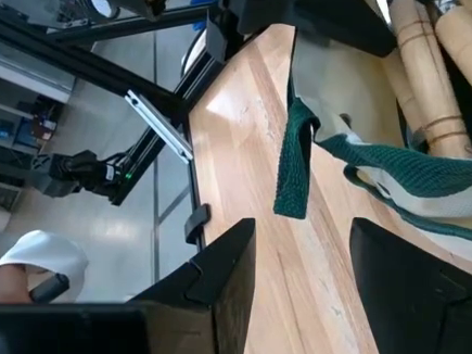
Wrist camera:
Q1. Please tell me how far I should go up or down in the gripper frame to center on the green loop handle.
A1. up 0.009 m

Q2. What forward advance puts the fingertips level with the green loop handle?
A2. 0.043 m

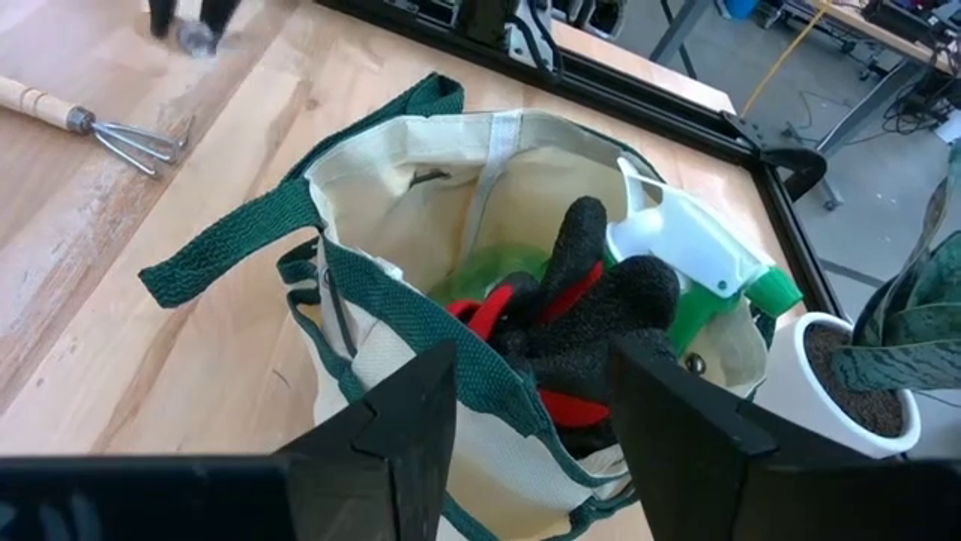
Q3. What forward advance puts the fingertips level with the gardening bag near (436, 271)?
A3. 0.126 m

